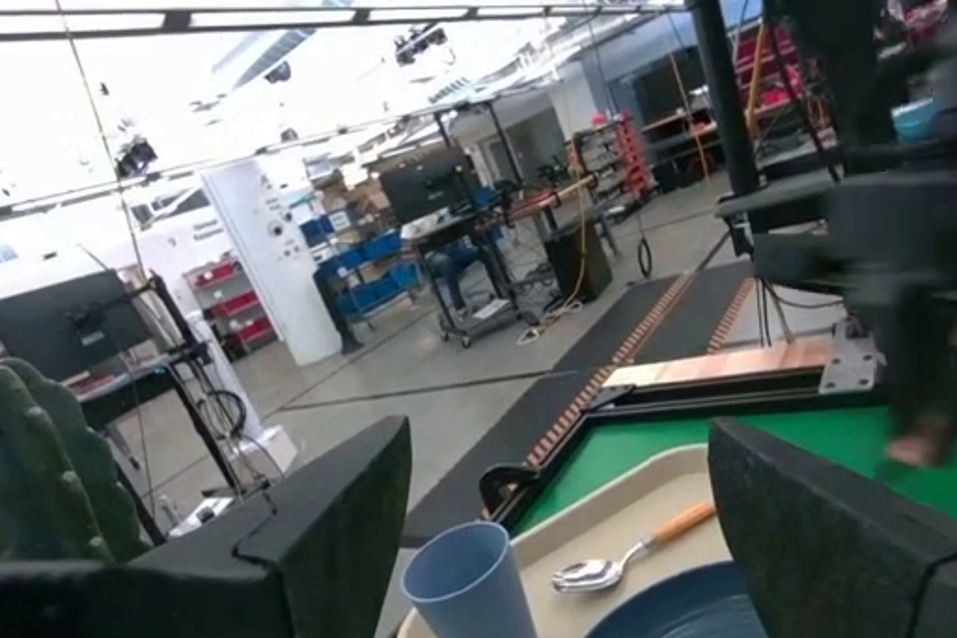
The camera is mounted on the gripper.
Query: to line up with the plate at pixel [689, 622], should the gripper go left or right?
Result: Right
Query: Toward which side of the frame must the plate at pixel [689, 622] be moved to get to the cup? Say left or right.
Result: Left
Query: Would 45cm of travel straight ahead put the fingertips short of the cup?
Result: No
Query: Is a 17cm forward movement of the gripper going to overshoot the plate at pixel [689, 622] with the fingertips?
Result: No
